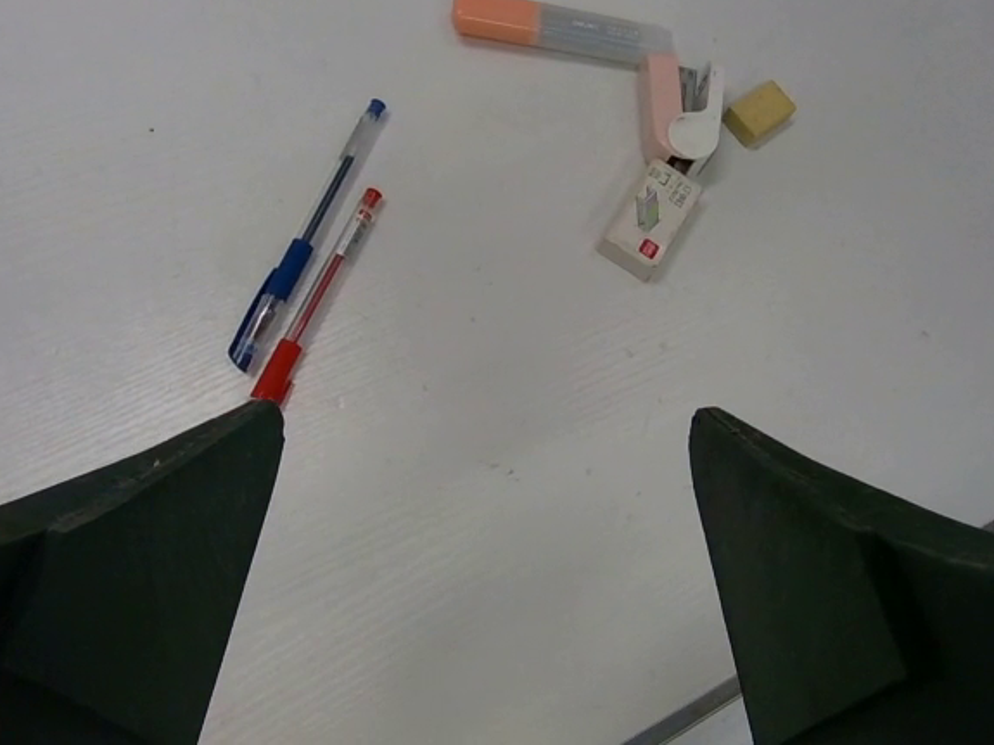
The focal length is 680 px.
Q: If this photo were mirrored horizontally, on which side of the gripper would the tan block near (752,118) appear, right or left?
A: left
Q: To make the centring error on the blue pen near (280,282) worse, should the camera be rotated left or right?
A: right
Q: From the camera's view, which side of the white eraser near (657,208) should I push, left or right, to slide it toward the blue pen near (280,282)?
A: right
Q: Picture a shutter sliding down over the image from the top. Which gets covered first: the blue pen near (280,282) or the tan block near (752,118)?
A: the tan block
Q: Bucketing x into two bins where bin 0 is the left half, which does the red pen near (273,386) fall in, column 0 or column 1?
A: column 0
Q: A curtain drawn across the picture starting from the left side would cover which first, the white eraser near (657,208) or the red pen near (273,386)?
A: the red pen
